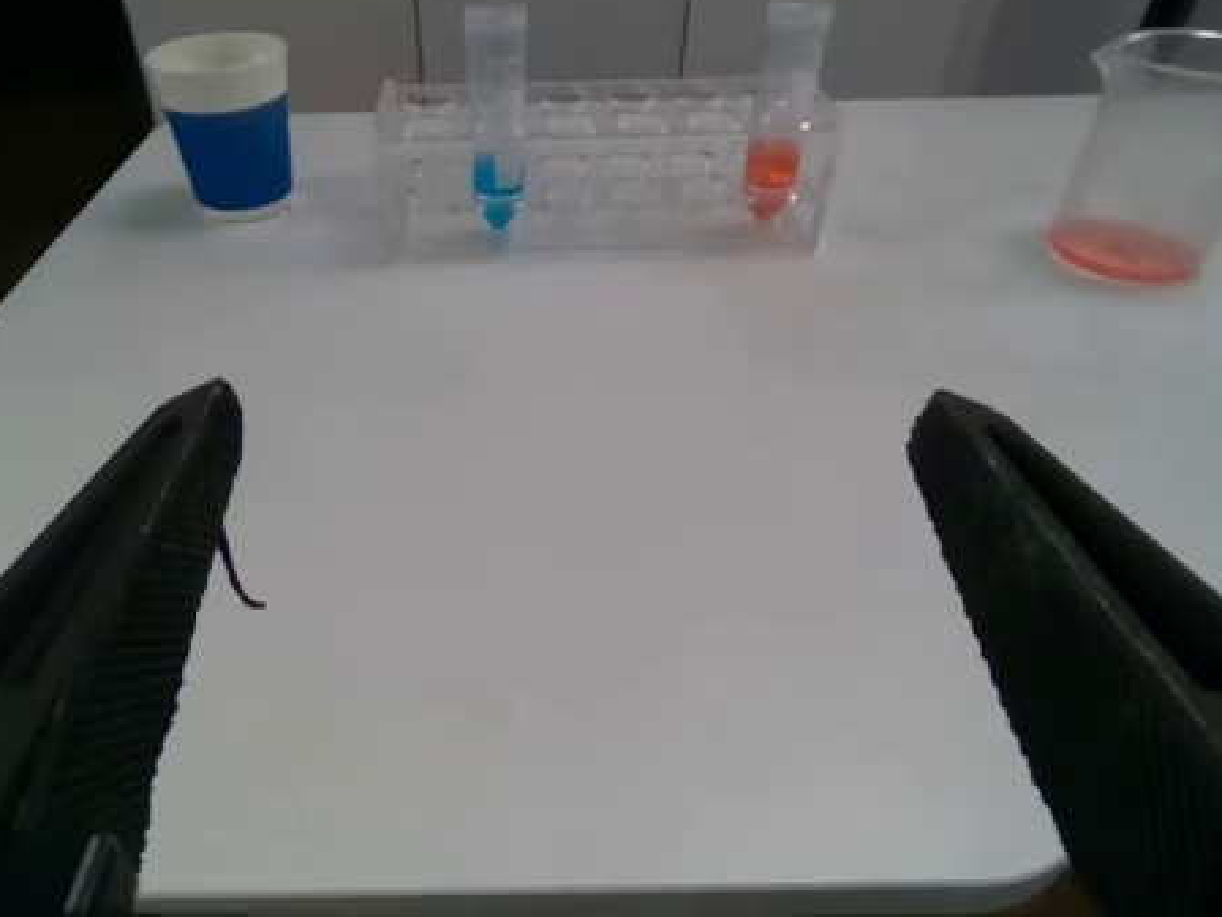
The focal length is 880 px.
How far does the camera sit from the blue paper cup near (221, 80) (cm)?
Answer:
The depth of the blue paper cup near (221, 80) is 46.8 cm.
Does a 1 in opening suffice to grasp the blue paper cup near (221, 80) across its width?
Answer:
No.
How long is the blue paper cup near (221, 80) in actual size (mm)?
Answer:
Taking its longest dimension, the blue paper cup near (221, 80) measures about 107 mm.
